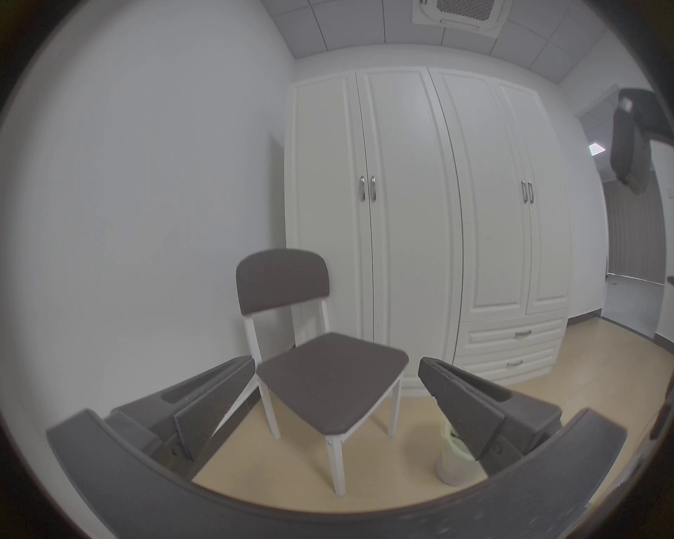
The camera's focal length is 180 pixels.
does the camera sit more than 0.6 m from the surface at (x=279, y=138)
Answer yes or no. yes
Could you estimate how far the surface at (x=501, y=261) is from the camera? ~64.6 cm
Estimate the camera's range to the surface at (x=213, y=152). ~60.6 cm
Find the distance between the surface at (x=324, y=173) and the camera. ~76.7 cm
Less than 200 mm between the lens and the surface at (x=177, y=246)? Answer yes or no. no
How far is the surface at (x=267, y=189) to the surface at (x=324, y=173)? ~44.7 cm
